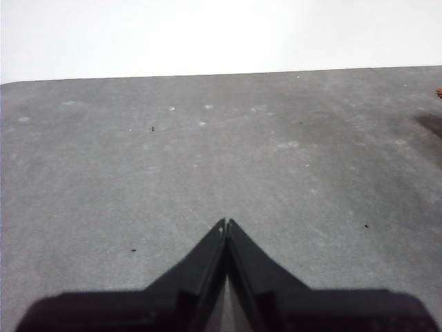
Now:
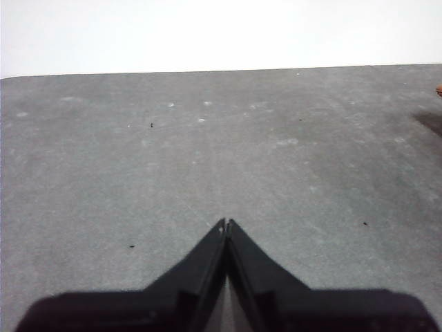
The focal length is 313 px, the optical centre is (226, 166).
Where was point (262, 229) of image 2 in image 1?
[264, 232]
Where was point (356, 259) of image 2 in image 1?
[358, 262]
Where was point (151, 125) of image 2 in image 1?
[152, 129]
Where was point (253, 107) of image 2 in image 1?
[254, 110]
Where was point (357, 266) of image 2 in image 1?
[359, 269]
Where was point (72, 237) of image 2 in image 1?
[74, 241]
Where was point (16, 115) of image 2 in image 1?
[18, 119]
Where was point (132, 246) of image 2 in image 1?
[134, 250]
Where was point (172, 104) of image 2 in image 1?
[173, 108]
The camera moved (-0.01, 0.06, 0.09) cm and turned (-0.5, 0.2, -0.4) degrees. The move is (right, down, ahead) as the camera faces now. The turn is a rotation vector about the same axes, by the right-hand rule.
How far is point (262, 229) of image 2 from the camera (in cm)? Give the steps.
Match in image 1: (264, 232)
Lens distortion: small
With the camera's turn undone = (264, 232) rotated by (0.5, -0.2, 0.4) degrees = (262, 229)
Disparity in x = 262 - 262 = 0 px, too small to triangulate
Depth: about 29.1 cm
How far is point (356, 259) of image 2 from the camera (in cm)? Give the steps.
Match in image 1: (358, 262)
Lens distortion: small
With the camera's turn undone = (358, 262) rotated by (0.5, -0.2, 0.4) degrees = (356, 260)
Disparity in y = 260 - 259 = 1 px, too small to triangulate
Depth: about 26.4 cm
